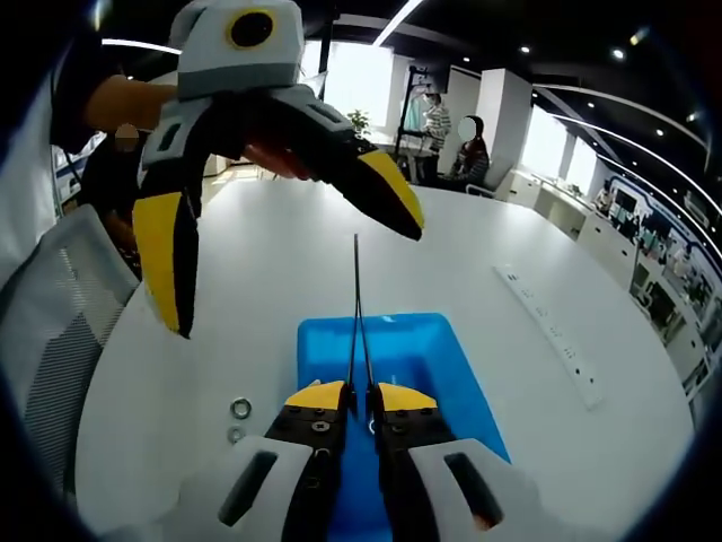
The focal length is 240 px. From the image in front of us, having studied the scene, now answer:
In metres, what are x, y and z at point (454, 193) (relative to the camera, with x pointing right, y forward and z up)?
(0.309, 0.732, 0.279)

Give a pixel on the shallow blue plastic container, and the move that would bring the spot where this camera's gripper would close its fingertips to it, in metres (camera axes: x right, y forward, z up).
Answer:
(423, 351), offset (0.053, 0.083, -0.008)

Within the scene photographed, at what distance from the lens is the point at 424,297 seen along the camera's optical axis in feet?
0.958

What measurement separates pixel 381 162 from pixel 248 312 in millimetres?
210

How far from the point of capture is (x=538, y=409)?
0.547 feet

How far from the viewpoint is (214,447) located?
120mm

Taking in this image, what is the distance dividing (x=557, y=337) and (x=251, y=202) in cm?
63.7

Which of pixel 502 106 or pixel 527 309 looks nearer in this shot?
pixel 527 309

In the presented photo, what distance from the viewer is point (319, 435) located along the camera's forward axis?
6.3 centimetres

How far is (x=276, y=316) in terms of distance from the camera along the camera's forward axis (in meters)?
0.239

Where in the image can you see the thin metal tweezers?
(358, 306)

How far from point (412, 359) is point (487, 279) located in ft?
0.702

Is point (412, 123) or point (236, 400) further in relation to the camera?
point (412, 123)

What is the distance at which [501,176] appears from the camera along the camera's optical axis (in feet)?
5.681

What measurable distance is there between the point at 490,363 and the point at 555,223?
319.4 centimetres

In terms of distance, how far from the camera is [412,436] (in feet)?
0.210

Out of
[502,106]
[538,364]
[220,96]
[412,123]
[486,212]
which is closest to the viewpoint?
[220,96]

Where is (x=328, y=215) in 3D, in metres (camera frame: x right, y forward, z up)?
(-0.066, 0.455, 0.120)

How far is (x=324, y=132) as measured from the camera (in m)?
0.100
